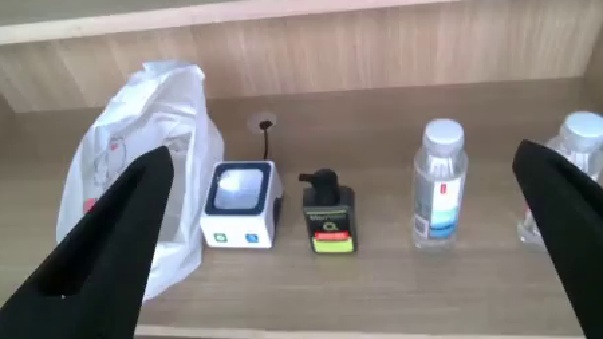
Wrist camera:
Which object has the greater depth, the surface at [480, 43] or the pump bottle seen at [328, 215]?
the surface at [480, 43]
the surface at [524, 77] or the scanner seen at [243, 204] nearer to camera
the scanner seen at [243, 204]
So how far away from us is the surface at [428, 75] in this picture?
31 inches
